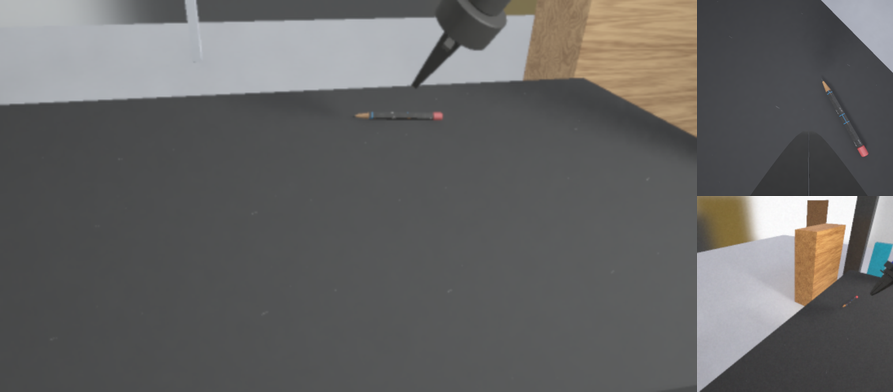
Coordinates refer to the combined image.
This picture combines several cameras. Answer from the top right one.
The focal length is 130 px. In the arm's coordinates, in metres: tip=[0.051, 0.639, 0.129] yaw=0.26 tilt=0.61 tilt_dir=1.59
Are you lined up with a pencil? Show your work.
Pencil: pixel (845, 121)
Where the gripper would land, going straight down: (799, 142)
Gap right in the picture ≈ 0.069 m
Gap up in the picture ≈ 0.028 m
Picture right, in the arm's axes = (cos(yaw), sin(yaw)) = (cos(0.26), sin(0.26)) = (0.966, 0.257)
Picture up, in the arm's axes = (-sin(yaw), cos(yaw)) = (-0.257, 0.966)
Move = gap right × picture right + gap up × picture up = 0.069 × (0.966, 0.257) + 0.028 × (-0.257, 0.966) = (0.059, 0.045) m
New position = tip + move = (0.051, 0.639) + (0.059, 0.045) = (0.110, 0.684) m
Distance to move = √(0.059² + 0.045²) = 0.074 m
Lined up (within 0.02 m)? 0.074 ≥ 0.02, so no
